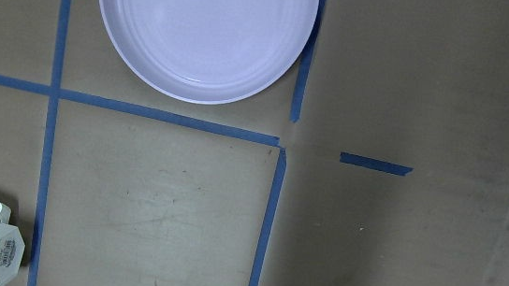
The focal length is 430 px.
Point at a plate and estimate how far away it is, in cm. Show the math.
Pixel: (207, 43)
Edges: (113, 43), (305, 43)
Size in the image = 305 - 113 = 192 px
Actual size ≈ 17.7 cm
Distance from the camera = focal length × actual size / size in the image = 430 × 17.7 / 192 = 39.6 cm
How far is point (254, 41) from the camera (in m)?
0.414
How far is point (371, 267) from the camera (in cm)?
46.4
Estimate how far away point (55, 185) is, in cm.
45.8
